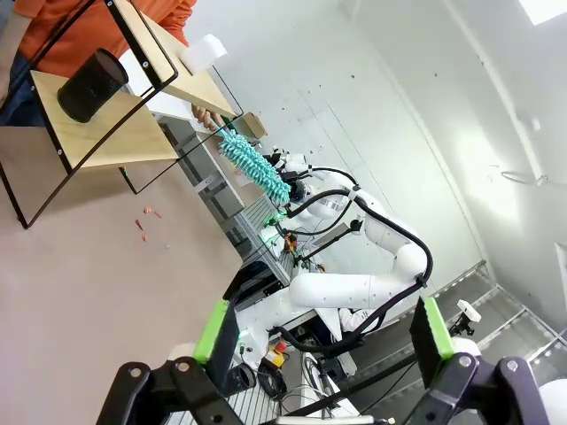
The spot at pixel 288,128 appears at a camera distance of 3562 mm.
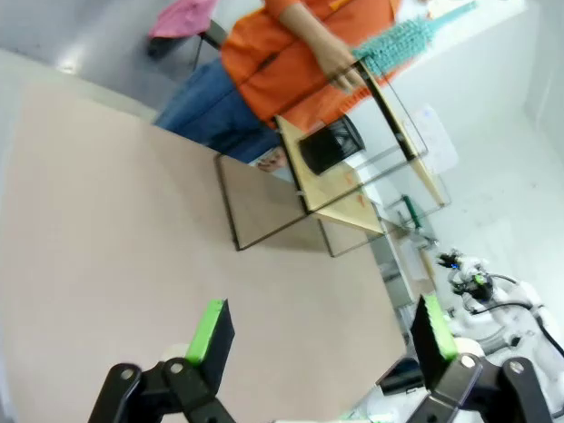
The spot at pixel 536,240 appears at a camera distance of 2711 mm.
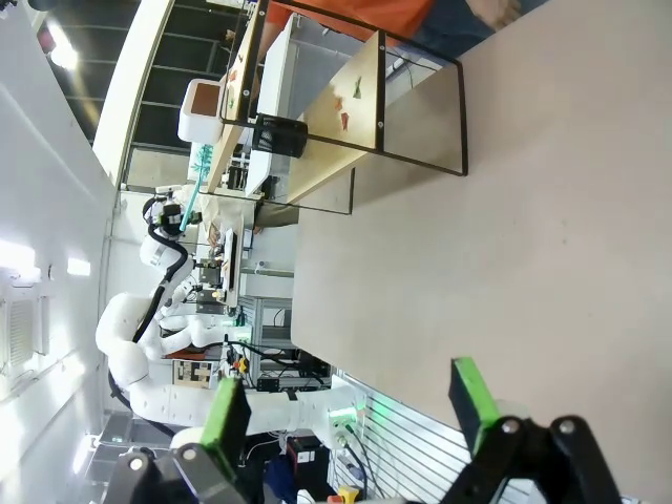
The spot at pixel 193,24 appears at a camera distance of 4486 mm.
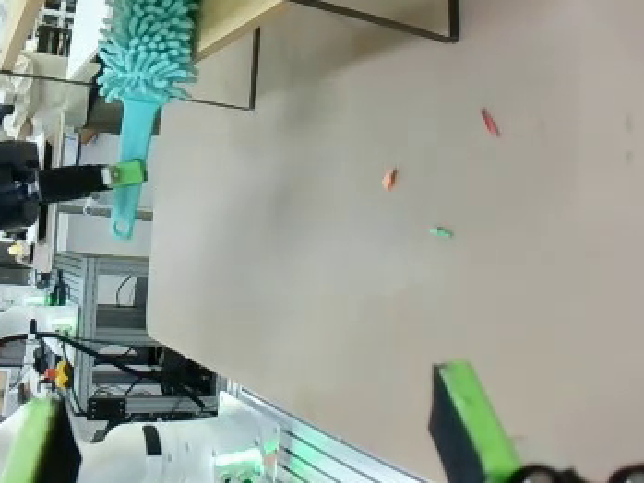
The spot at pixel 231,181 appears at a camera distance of 934 mm.
